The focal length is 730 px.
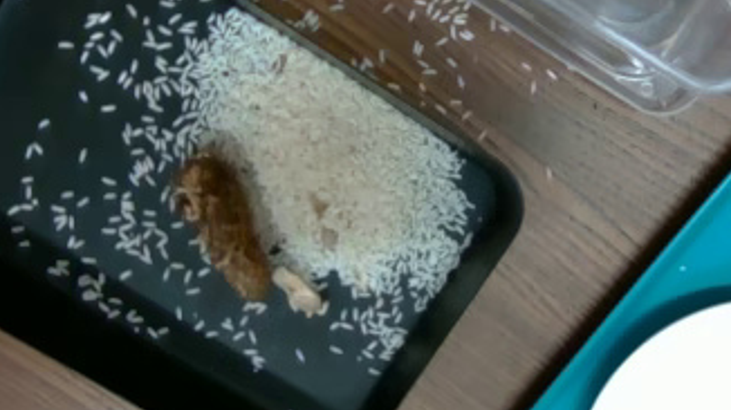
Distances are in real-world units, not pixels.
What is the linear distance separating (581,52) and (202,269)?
216 mm

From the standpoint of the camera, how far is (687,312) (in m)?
0.356

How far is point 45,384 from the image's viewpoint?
0.402 m

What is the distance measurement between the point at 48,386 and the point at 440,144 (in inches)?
9.20

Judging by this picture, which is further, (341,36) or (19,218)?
(19,218)

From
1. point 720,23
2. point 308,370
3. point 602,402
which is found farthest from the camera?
point 308,370

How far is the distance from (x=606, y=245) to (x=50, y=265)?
10.88 inches

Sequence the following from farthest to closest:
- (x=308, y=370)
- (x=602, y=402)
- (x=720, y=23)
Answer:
(x=308, y=370) > (x=602, y=402) > (x=720, y=23)

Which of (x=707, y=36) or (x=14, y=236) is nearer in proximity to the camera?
(x=707, y=36)

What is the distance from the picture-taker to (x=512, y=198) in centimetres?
35.4

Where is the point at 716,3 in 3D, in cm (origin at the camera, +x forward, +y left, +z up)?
(33.0, -17.0, 9.9)

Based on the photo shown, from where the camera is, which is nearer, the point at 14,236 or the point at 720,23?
the point at 720,23

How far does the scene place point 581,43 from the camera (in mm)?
343

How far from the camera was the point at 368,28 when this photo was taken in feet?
1.167

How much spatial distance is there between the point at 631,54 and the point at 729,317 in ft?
0.471

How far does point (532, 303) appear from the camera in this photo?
14.42 inches

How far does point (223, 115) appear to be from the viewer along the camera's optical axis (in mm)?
367

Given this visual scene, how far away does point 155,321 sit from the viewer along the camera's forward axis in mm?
390

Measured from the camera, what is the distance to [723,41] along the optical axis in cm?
33.1

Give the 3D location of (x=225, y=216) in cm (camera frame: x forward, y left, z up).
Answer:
(36.0, 6.4, -0.5)

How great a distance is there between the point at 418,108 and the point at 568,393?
0.545 feet

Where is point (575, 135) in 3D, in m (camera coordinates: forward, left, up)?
(0.351, -0.104, 0.035)

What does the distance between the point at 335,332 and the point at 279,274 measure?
1.61 inches
